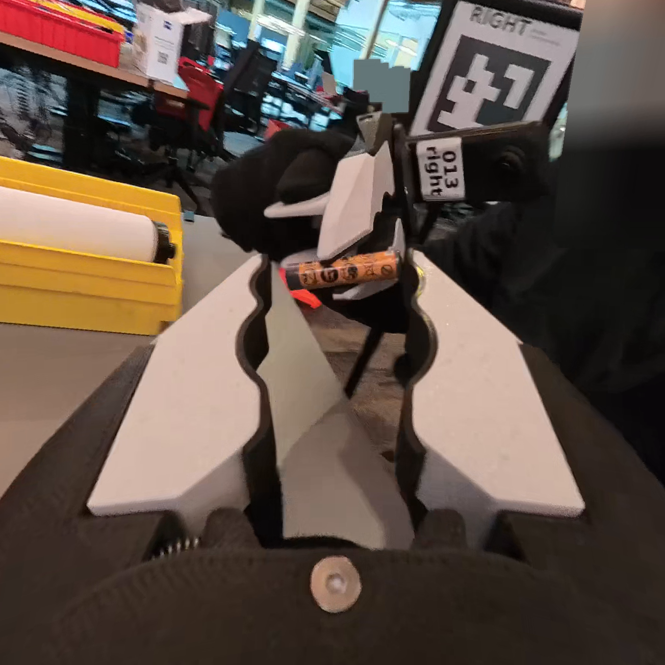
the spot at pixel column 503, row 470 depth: 3 inches
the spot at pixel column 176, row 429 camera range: 3 inches
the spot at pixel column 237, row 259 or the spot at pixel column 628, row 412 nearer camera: the spot at pixel column 628, row 412
